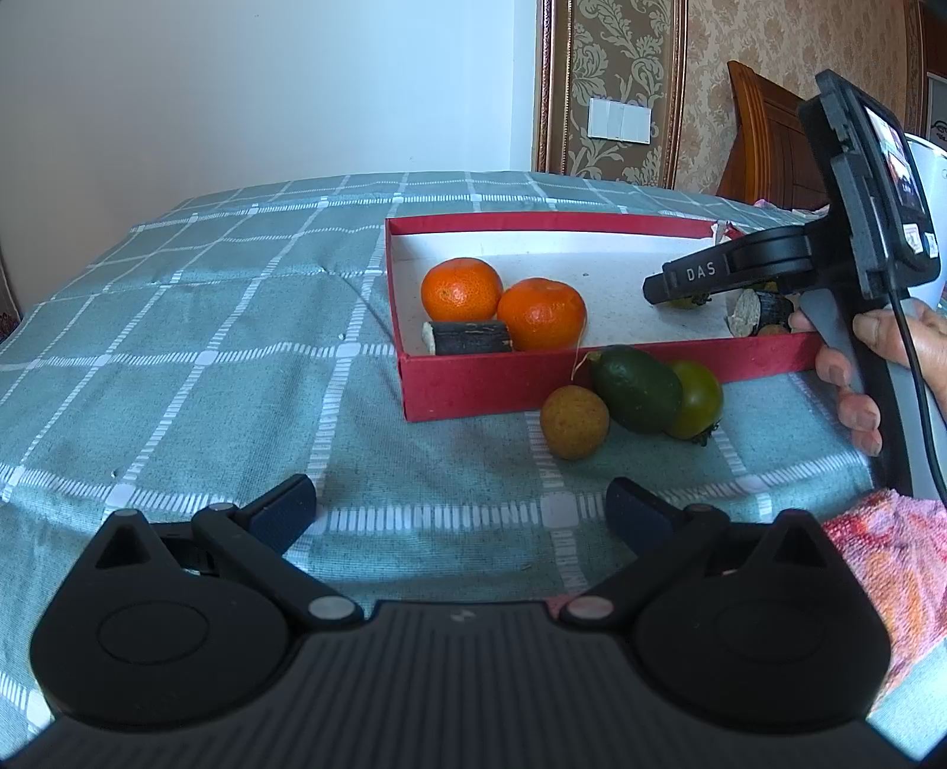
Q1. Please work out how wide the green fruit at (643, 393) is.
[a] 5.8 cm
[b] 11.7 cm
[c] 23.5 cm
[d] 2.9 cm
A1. d

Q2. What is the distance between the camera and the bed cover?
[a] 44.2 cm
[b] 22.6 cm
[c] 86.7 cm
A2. b

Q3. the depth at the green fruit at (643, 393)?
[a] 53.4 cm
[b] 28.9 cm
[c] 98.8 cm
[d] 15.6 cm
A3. d

